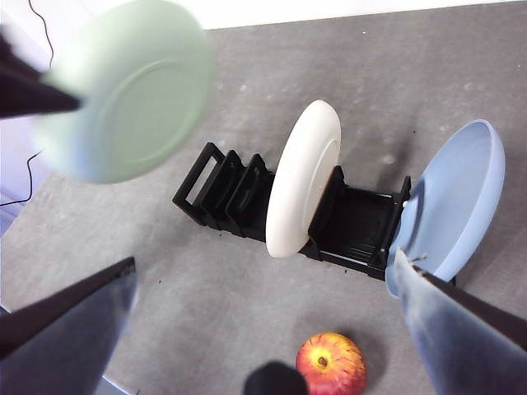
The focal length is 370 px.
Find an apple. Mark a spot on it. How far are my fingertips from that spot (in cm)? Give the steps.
Where the fingertips would meet: at (269, 267), depth ≈ 13.4 cm
Apple: at (330, 362), depth ≈ 38.2 cm
Forward = object depth − fingertip depth = 38.2 − 13.4 = 24.8 cm
Right of the fingertips ≈ 6.2 cm
Down from the fingertips ≈ 14.4 cm
Distance = √(forward² + right² + down²) = √(24.8² + 6.2² + 14.4²) = 29.3 cm
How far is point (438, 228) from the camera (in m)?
0.42
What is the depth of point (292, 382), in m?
0.30
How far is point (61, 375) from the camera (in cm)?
8.8
